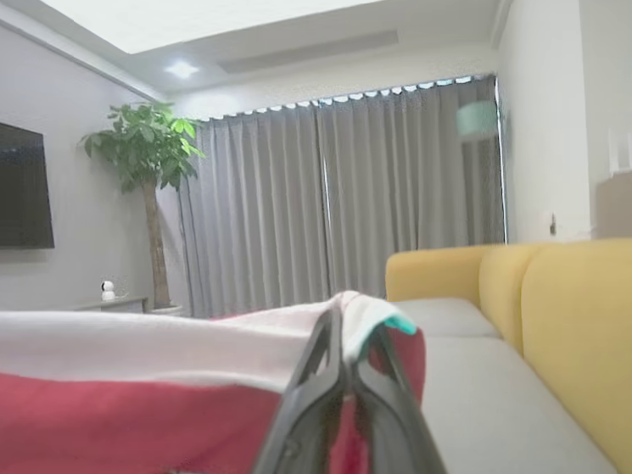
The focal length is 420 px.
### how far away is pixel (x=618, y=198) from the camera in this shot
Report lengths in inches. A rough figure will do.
approx. 53 in

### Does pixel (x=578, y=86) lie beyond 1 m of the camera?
yes

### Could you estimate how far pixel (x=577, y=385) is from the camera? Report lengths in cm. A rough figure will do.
approx. 80 cm

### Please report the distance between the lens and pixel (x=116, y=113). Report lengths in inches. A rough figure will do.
approx. 133 in

